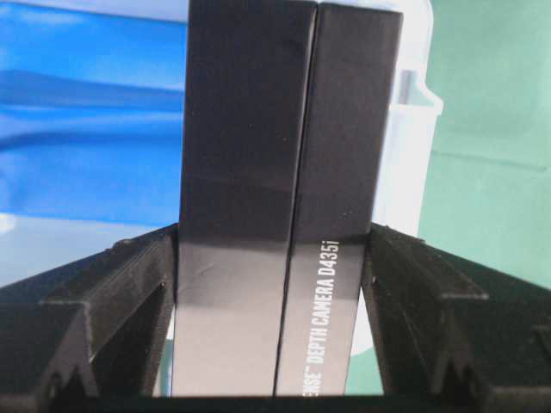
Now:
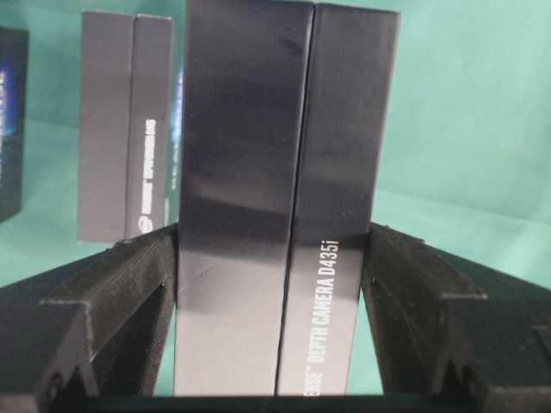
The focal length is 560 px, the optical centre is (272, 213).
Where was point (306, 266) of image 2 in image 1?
moved
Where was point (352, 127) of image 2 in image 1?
moved
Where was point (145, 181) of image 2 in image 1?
out of view
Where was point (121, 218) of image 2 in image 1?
out of view
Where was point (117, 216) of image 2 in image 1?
out of view
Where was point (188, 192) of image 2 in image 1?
moved
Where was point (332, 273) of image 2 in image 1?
moved
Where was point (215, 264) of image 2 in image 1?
moved
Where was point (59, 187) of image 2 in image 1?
out of view
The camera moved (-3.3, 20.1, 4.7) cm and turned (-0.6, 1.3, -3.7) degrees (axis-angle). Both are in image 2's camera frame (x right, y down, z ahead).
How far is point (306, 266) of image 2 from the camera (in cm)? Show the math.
Match in image 1: it moved, so can't triangulate
Estimated depth ≈ 15.0 cm
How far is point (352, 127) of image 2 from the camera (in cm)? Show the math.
Match in image 1: it moved, so can't triangulate
Estimated depth ≈ 13.8 cm
